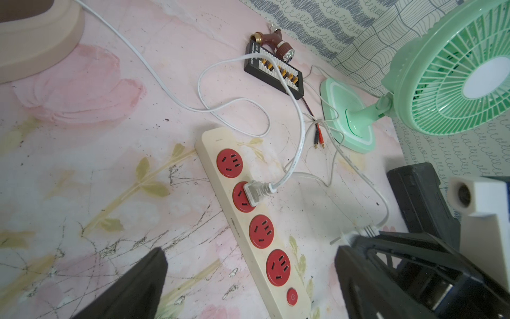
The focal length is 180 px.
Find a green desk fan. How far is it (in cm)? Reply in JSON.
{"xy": [447, 80], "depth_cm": 28.7}
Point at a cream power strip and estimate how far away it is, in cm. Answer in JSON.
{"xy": [277, 279], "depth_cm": 21.4}
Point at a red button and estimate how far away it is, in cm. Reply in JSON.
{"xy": [291, 294], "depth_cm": 21.8}
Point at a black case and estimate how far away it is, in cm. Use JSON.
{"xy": [415, 182], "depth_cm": 46.4}
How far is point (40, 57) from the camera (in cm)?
17.7
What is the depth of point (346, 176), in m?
0.414
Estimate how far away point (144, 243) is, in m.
0.185
